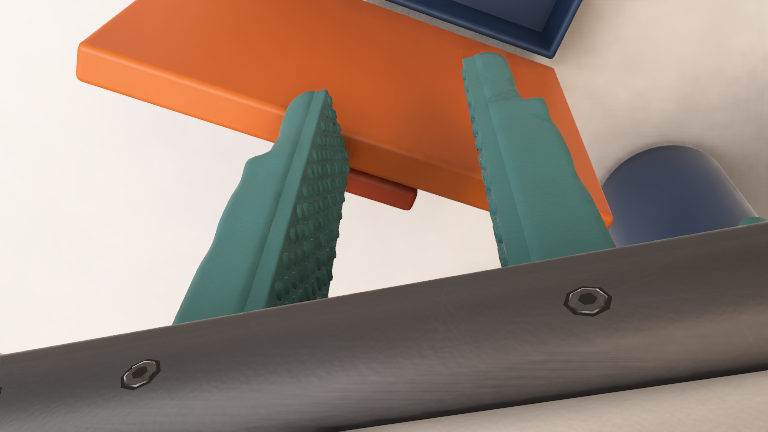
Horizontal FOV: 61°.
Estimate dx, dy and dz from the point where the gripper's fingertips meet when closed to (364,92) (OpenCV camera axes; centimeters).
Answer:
(-1.2, -1.1, 2.8)

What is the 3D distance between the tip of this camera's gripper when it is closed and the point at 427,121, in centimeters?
2.7

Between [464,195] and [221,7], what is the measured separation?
109 millimetres

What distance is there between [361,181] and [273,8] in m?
0.089

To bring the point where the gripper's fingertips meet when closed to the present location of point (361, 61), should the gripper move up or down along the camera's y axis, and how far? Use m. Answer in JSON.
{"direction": "up", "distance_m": 0.025}

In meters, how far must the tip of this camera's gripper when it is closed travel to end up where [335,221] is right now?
0.042

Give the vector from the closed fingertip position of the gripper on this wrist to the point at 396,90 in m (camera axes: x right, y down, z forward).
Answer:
(-0.001, -0.013, 0.037)

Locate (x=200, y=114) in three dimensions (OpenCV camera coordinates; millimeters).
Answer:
(-52, -29, 187)

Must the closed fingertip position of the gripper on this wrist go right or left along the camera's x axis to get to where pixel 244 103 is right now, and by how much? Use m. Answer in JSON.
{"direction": "left", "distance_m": 0.044}

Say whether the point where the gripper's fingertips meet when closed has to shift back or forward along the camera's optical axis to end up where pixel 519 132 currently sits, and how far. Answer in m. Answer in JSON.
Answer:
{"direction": "back", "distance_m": 0.056}

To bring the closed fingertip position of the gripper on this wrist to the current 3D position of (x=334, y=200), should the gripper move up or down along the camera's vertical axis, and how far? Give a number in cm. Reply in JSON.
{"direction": "down", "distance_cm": 2.5}

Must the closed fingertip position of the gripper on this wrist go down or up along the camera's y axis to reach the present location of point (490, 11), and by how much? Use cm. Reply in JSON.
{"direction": "up", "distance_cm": 7.0}

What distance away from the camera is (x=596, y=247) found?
92 millimetres

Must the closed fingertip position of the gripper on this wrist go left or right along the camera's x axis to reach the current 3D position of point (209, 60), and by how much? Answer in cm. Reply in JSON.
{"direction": "left", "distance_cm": 5.7}

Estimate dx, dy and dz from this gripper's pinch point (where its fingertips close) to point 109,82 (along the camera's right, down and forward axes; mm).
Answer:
(-82, -8, 0)

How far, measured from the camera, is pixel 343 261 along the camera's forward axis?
0.410 metres

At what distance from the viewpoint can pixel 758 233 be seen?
0.232ft

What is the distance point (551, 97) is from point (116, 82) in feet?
0.538

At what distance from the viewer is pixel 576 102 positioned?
34.3 cm

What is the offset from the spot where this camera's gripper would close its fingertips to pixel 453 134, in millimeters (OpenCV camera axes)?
(17, 3, 24)
